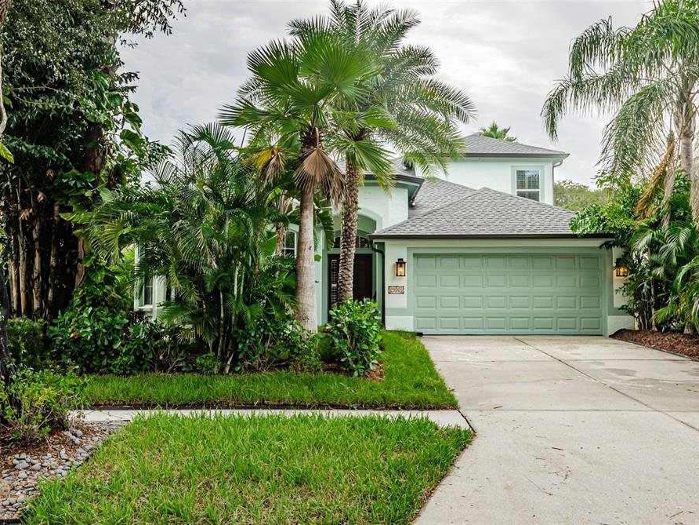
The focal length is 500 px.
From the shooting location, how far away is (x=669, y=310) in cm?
993

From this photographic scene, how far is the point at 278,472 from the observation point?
11.8 feet

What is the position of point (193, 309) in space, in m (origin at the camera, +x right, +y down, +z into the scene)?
(-2.16, 0.65, 6.87)

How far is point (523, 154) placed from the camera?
61.1ft

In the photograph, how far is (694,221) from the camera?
934 centimetres

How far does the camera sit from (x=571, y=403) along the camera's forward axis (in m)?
5.86

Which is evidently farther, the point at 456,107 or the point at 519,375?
the point at 456,107

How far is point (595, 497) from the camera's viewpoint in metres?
3.35

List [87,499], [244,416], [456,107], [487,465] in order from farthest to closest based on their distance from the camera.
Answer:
[456,107] > [244,416] > [487,465] > [87,499]

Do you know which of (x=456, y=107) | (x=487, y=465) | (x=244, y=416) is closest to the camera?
(x=487, y=465)

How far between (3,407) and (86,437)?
68cm

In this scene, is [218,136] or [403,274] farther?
[403,274]

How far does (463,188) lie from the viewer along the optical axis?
17802 millimetres

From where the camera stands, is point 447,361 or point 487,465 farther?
point 447,361

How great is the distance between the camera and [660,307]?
11.4 m

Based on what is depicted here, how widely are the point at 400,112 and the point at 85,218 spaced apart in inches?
251

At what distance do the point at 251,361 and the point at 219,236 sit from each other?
1831mm

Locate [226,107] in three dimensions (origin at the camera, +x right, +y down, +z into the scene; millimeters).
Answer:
(-1850, -2315, 7457)

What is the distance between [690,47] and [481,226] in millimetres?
5696

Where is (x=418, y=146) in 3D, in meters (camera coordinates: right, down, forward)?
(1.51, -2.53, 10.80)

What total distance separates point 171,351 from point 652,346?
9396 millimetres

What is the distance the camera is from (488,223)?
43.4ft

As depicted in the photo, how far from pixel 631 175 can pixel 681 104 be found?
165 centimetres
